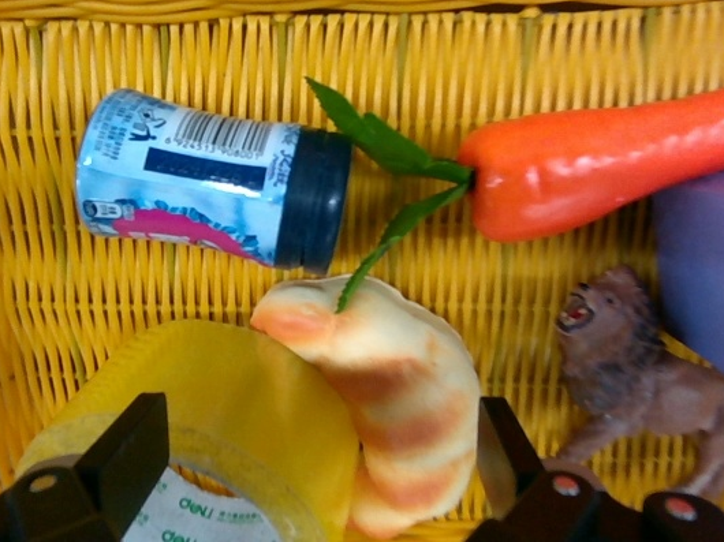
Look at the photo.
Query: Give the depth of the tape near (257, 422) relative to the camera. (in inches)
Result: 6.4
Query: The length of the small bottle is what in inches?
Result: 3.0
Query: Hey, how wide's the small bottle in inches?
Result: 1.6
